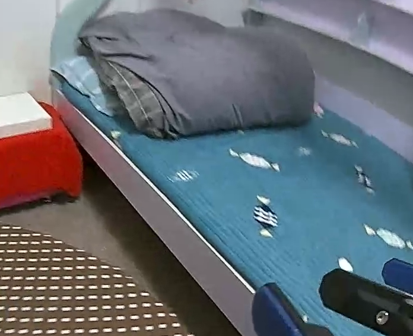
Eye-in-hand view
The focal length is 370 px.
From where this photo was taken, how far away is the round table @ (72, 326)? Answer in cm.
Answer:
26.8 centimetres
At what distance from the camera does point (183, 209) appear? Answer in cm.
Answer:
92.8 centimetres
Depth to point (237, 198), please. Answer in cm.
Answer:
99.6 centimetres
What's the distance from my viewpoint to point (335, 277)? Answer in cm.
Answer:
15.2 centimetres
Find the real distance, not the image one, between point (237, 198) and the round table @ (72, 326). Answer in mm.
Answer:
754 millimetres
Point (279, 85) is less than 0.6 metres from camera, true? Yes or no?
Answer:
no
